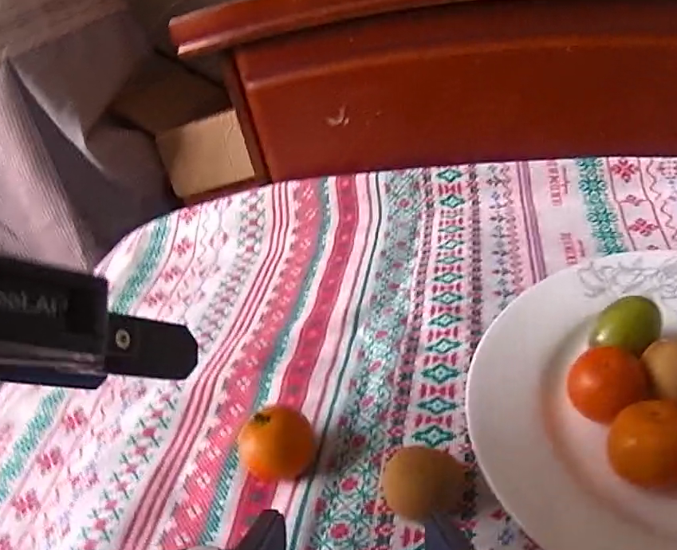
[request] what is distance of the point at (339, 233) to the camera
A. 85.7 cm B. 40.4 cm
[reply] B
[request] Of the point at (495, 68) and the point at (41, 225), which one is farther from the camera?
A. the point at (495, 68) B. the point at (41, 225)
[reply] B
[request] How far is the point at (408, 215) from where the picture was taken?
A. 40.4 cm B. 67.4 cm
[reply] A
